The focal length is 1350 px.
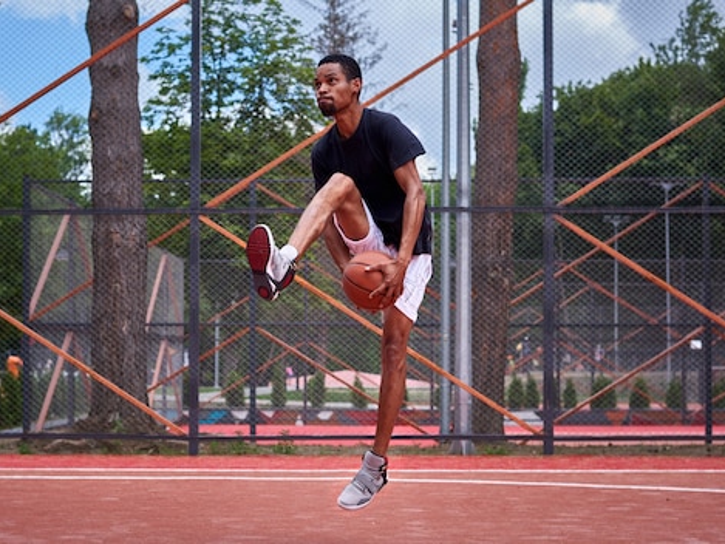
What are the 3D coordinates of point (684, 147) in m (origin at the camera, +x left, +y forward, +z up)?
(-8.21, 34.71, 3.18)

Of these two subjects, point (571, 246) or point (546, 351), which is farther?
point (571, 246)

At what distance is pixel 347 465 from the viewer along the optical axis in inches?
420

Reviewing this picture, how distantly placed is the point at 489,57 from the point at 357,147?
766cm

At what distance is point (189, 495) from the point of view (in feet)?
26.5

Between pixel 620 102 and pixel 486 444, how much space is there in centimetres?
2122

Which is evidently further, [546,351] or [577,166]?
[577,166]

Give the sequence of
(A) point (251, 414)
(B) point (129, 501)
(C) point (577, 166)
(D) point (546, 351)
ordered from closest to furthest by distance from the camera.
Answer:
(B) point (129, 501), (D) point (546, 351), (A) point (251, 414), (C) point (577, 166)

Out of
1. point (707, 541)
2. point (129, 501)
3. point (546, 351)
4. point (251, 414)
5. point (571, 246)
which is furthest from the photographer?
point (571, 246)

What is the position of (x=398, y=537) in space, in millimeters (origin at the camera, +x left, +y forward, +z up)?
(-160, 6110, -1197)

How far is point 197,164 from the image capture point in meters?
11.0

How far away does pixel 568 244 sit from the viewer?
30.6 meters

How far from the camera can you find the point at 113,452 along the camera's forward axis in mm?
12158

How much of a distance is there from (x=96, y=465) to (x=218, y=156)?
6.63 m

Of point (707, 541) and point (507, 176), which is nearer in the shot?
point (707, 541)

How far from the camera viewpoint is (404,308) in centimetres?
608

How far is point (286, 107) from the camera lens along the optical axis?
17.1 meters

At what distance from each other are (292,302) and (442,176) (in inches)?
217

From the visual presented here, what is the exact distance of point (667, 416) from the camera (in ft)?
64.5

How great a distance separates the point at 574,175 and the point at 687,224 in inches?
172

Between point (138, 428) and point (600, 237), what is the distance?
73.9 ft

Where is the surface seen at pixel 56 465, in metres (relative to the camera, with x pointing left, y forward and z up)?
(2.40, 10.58, -1.52)

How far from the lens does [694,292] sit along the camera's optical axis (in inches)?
888
